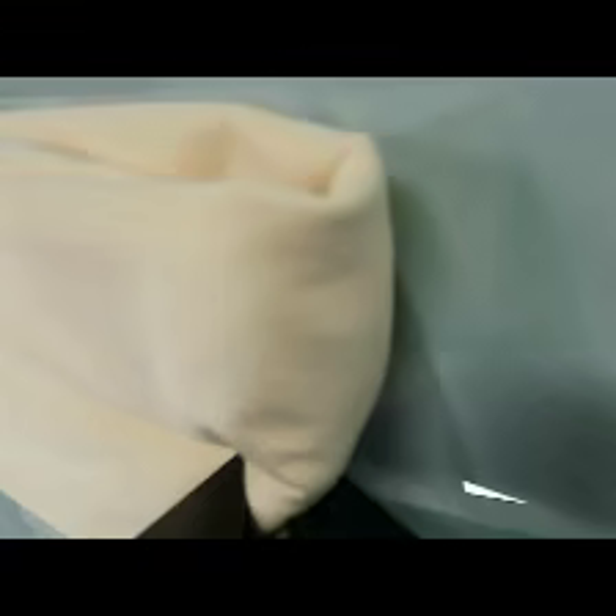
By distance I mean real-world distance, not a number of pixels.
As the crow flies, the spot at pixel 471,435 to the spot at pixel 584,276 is 4.3 cm.
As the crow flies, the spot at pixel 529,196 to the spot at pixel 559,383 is 3.2 cm.
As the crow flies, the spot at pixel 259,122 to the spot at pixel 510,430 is 7.5 cm.
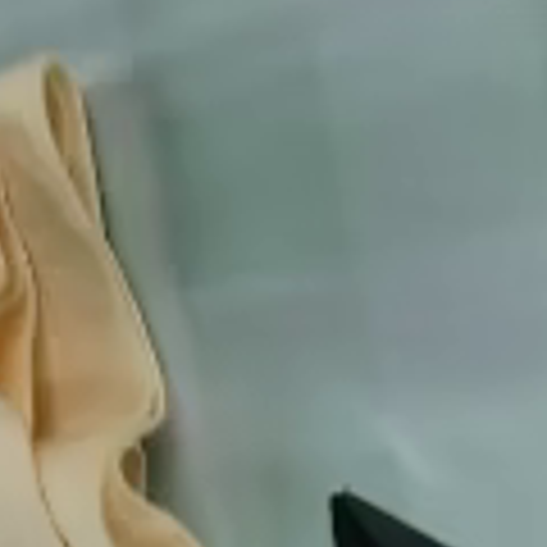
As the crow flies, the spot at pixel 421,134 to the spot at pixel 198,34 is 5.3 cm.
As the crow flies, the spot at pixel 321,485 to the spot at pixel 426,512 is 2.2 cm.
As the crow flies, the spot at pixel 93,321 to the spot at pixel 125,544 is 5.1 cm.
